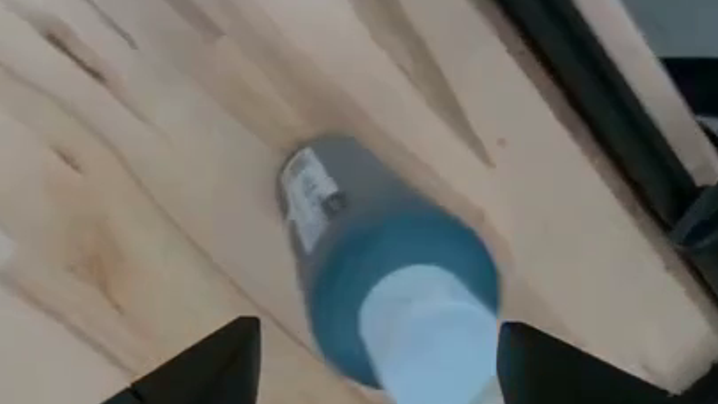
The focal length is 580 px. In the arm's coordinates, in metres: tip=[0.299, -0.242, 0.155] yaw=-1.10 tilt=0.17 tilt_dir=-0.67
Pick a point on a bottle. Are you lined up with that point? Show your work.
Bottle: at (399, 277)
Spot straight below the gripper: (384, 342)
Offset right in the image ~ 0.006 m
Offset up in the image ~ 0.009 m
Image right, in the arm's axes = (cos(yaw), sin(yaw)) = (cos(-1.10), sin(-1.10)) = (0.454, -0.891)
Image up, in the arm's axes = (-sin(yaw), cos(yaw)) = (0.891, 0.454)
Move = offset right * image right + offset up * image up = 0.006 * (0.454, -0.891) + 0.009 * (0.891, 0.454) = (0.011, -0.001) m
Goal = tip + move = (0.299, -0.242) + (0.011, -0.001) = (0.310, -0.243) m
Distance to move = sqrt(0.011**2 + (-0.001)**2) = 0.011 m
Lined up (within 0.02 m)? 0.011 < 0.02, so yes
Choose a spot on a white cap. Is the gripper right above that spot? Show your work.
White cap: at (426, 323)
Spot straight below the gripper: (384, 342)
Offset right in the image ~ 0.007 m
Offset up in the image ~ 0.004 m
Image right, in the arm's axes = (cos(yaw), sin(yaw)) = (cos(-1.10), sin(-1.10)) = (0.454, -0.891)
Image up, in the arm's axes = (-sin(yaw), cos(yaw)) = (0.891, 0.454)
Move = offset right * image right + offset up * image up = 0.007 * (0.454, -0.891) + 0.004 * (0.891, 0.454) = (0.007, -0.004) m
Goal = tip + move = (0.299, -0.242) + (0.007, -0.004) = (0.306, -0.246) m
Distance to move = sqrt(0.007**2 + (-0.004)**2) = 0.008 m
Lined up (within 0.02 m)? 0.008 < 0.02, so yes
